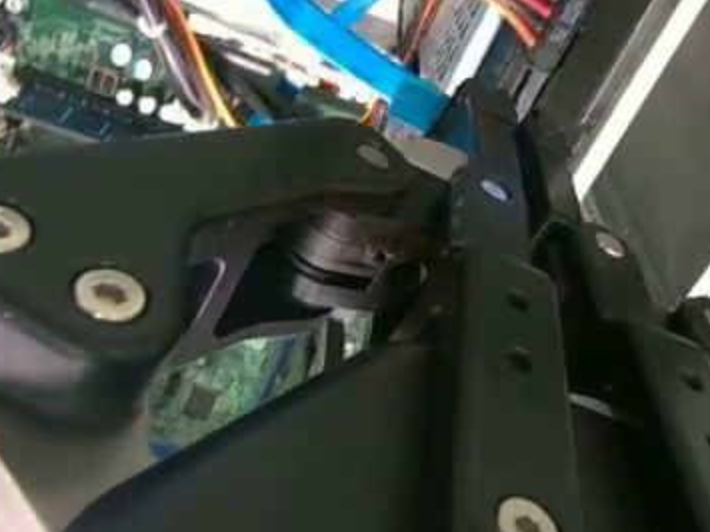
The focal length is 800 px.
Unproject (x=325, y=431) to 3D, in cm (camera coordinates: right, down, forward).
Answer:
(-0.3, 1.5, 7.5)

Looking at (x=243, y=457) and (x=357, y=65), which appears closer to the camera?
(x=243, y=457)

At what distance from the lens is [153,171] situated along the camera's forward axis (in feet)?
0.293

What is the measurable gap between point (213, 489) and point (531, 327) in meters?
0.038

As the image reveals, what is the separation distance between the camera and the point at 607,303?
0.351 feet

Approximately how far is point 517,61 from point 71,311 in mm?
138

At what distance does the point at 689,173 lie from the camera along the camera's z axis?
10.13 inches

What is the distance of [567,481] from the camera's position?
7.0cm

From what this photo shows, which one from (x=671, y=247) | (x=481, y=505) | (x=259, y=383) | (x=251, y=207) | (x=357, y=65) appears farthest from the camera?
(x=259, y=383)

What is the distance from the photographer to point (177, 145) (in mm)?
95

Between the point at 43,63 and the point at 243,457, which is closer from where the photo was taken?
the point at 243,457

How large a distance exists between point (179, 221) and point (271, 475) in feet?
0.096

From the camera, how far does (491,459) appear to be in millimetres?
69

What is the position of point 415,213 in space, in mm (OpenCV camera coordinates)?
(9, -8, 113)

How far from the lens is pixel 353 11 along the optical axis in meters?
0.258

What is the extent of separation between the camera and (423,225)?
113mm

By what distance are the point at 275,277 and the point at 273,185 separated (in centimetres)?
1.9

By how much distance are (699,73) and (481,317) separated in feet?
0.742

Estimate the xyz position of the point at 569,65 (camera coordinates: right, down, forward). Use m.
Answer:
(0.050, -0.047, 0.180)

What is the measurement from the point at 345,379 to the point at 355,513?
0.052 ft

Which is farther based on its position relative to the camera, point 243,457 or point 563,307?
point 563,307

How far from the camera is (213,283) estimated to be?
97 mm

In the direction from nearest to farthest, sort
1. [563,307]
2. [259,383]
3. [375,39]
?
[563,307] < [375,39] < [259,383]
